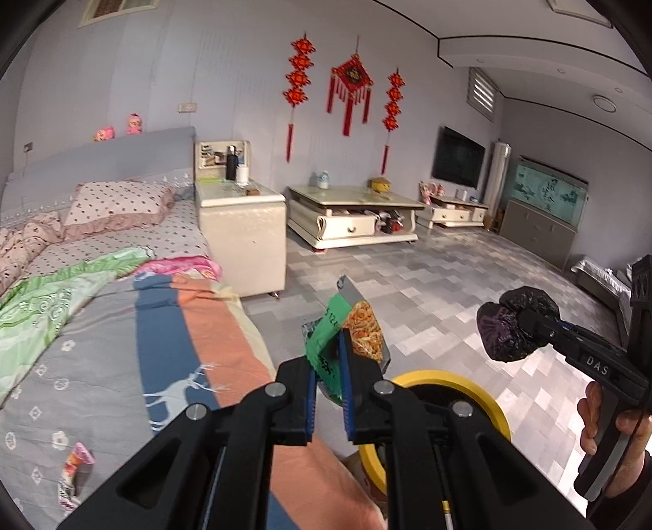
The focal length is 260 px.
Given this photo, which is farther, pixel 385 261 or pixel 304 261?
pixel 385 261

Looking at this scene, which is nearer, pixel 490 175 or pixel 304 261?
pixel 304 261

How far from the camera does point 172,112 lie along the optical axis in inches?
62.15

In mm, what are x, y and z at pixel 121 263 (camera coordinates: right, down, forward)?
(-788, -16, 751)

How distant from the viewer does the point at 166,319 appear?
49.4 centimetres

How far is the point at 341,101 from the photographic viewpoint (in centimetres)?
227.2

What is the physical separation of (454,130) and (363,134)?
181.3 cm

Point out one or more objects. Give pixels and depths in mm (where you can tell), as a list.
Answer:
- low cream table [351,218]: 2167 mm
- bag [514,328]: 179 mm
- cream bedside cabinet [243,239]: 1248 mm
- bed [118,326]: 449 mm
- small pink wrapper [75,468]

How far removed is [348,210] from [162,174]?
159.1cm

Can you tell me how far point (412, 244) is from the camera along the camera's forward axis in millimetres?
2703

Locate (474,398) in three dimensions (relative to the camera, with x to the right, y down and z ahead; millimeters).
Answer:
(277, 244, 368)

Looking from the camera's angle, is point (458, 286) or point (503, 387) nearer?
point (503, 387)

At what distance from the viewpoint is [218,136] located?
6.220 ft

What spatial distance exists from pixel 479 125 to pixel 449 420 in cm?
506.7

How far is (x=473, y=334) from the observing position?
1370mm

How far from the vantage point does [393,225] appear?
2595 mm

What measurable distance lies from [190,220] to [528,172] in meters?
5.249

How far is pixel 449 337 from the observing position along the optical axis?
1329 mm
